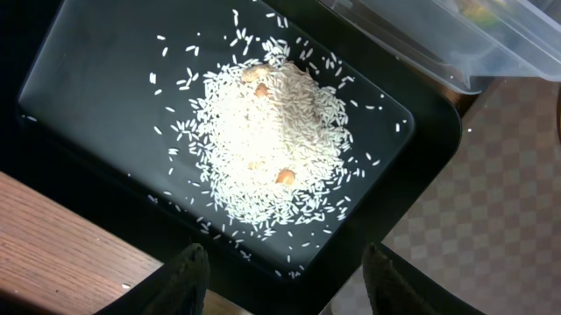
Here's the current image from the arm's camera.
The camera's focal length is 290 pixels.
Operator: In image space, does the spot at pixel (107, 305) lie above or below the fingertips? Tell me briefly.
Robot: The spot at pixel (107, 305) appears below the fingertips in the photo.
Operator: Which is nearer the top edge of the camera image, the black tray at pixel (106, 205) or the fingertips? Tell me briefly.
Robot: The black tray at pixel (106, 205) is closer to the top edge than the fingertips.
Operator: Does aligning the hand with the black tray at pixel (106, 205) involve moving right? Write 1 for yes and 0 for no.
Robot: 0
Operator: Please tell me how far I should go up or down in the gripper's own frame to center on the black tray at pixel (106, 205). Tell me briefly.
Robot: You'd move 4.4 centimetres down.
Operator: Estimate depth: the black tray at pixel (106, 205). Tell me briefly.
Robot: 19.7 centimetres or so.
